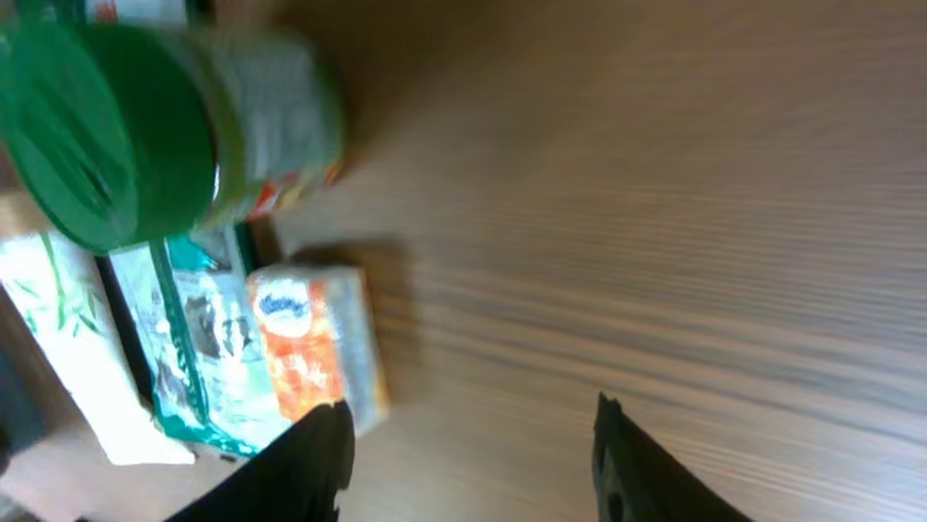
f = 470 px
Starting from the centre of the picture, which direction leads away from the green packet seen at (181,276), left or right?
Right
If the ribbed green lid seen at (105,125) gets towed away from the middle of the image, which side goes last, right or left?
Right
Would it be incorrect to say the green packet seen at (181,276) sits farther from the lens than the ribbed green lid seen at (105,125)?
No
